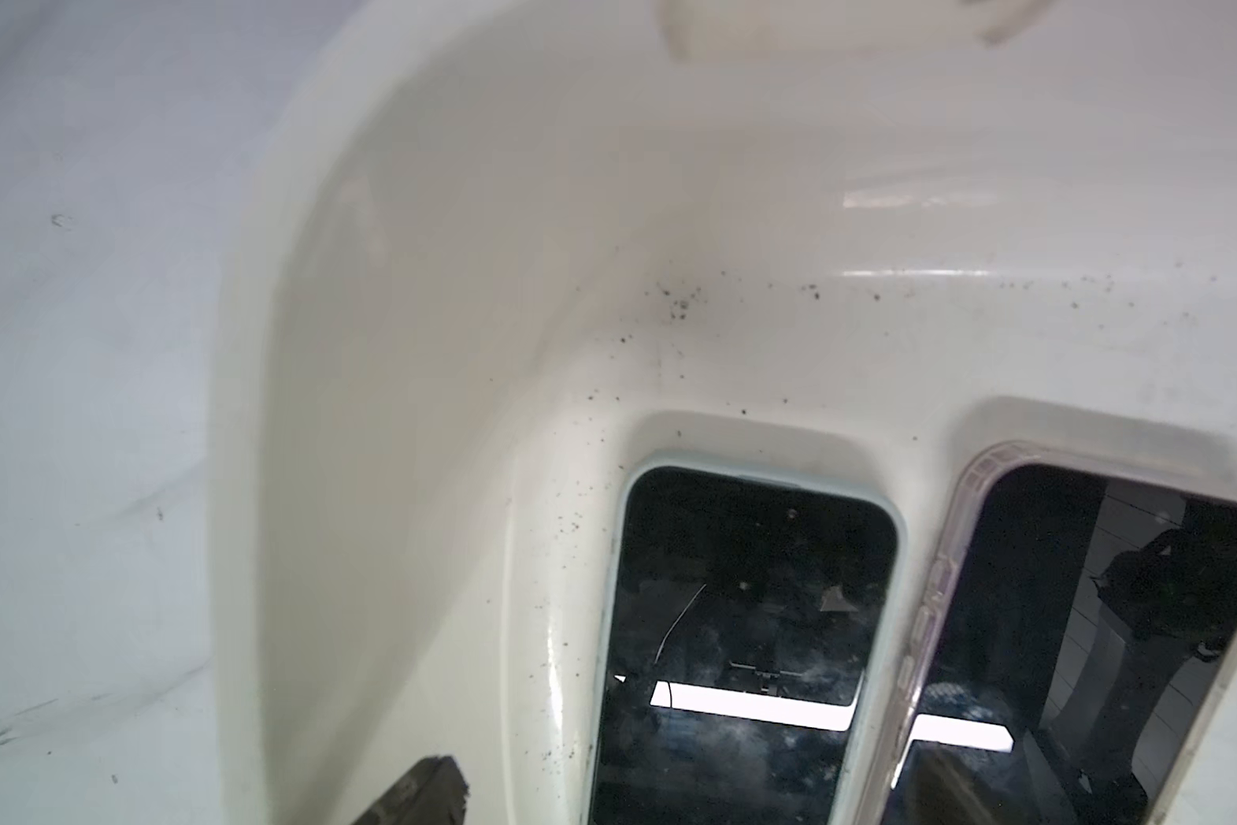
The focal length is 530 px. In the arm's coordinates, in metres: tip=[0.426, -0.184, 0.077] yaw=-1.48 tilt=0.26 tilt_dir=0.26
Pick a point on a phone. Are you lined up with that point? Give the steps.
Phone: at (757, 556)
Going straight down, the gripper lands at: (672, 621)
Gap right in the picture ≈ 0.023 m
Gap up in the picture ≈ 0.018 m
Picture right, in the arm's axes = (cos(yaw), sin(yaw)) = (cos(-1.48), sin(-1.48)) = (0.091, -0.996)
Picture up, in the arm's axes = (-sin(yaw), cos(yaw)) = (0.996, 0.091)
Move = gap right × picture right + gap up × picture up = 0.023 × (0.091, -0.996) + 0.018 × (0.996, 0.091) = (0.020, -0.021) m
Target = tip + move = (0.426, -0.184) + (0.020, -0.021) = (0.446, -0.205) m
Distance to move = √(0.020² + (-0.021)²) = 0.029 m
Lined up (within 0.02 m)? 0.029 ≥ 0.02, so no
